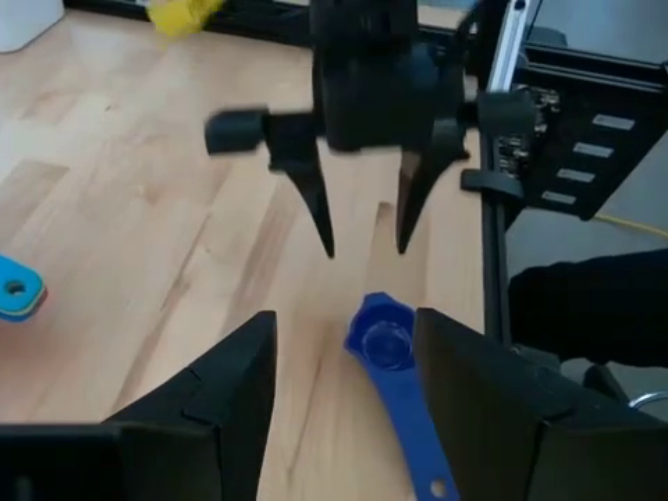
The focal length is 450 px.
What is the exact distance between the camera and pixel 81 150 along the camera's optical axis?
41.3 centimetres

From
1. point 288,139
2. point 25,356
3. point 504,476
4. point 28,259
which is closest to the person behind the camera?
point 504,476

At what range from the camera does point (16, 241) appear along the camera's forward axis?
1.115ft

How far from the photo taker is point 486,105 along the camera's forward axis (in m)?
0.245

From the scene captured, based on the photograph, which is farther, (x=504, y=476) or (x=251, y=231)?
(x=251, y=231)

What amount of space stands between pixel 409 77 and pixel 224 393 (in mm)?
160

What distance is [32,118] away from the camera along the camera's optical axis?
1.424ft

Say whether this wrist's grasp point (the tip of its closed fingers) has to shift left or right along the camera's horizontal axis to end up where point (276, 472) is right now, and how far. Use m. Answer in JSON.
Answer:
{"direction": "left", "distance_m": 0.037}

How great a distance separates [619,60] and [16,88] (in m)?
0.719

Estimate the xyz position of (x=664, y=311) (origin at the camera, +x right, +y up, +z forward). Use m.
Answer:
(0.345, -0.064, 0.492)

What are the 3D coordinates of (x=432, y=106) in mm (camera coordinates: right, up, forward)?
(41, 61, 195)

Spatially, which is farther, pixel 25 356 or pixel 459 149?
pixel 25 356

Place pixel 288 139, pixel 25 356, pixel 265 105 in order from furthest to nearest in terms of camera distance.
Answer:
pixel 265 105 → pixel 25 356 → pixel 288 139

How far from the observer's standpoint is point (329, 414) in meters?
0.285

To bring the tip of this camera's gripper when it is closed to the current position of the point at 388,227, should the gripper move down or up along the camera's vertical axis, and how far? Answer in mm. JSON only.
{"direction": "up", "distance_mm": 40}

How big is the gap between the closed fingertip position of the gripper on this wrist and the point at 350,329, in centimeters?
19.3

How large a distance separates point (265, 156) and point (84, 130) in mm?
184

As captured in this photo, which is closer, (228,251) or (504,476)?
(504,476)

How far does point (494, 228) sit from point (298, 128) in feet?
0.753

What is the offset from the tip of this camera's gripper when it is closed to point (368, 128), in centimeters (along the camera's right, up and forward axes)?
(1.2, 7.4, 9.1)

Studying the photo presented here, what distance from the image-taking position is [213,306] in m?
0.324

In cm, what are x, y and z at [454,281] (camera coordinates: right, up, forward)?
(9.4, -2.5, 36.4)

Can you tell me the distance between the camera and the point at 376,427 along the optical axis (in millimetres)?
283

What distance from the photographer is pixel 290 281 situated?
0.346 m

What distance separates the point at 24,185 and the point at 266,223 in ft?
0.713

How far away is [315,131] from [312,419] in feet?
0.574

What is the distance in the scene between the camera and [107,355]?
291mm
